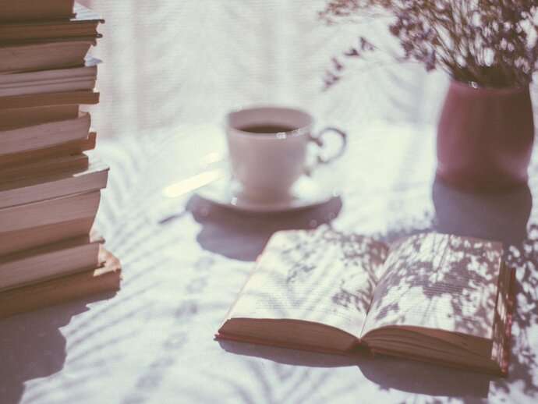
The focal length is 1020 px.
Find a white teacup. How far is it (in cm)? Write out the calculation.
Pixel: (274, 149)
Opposite edges: (230, 155), (345, 136)
Apparent size = sqrt((345 - 230)**2 + (155 - 136)**2) = 117 px
Physical size ~ 12.0 cm
Depth = focal length * physical size / apparent size = 1020 * 12.0 / 117 = 104.6 cm
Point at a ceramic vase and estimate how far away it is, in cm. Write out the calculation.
Pixel: (485, 136)
Opposite edges: (476, 189), (493, 88)
Apparent size = sqrt((493 - 476)**2 + (189 - 88)**2) = 102 px
Physical size ~ 10.4 cm
Depth = focal length * physical size / apparent size = 1020 * 10.4 / 102 = 104.0 cm
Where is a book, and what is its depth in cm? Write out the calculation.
Pixel: (380, 299)
Opposite edges: (239, 292), (511, 306)
Apparent size = sqrt((511 - 239)**2 + (306 - 292)**2) = 272 px
Physical size ~ 22.7 cm
Depth = focal length * physical size / apparent size = 1020 * 22.7 / 272 = 85.1 cm
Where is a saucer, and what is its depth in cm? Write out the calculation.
Pixel: (249, 203)
Opposite edges: (199, 196), (338, 194)
Apparent size = sqrt((338 - 199)**2 + (196 - 194)**2) = 139 px
Physical size ~ 14.5 cm
Depth = focal length * physical size / apparent size = 1020 * 14.5 / 139 = 106.4 cm
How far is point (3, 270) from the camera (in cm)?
86.6
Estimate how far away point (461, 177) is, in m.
1.068
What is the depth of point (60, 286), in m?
0.888
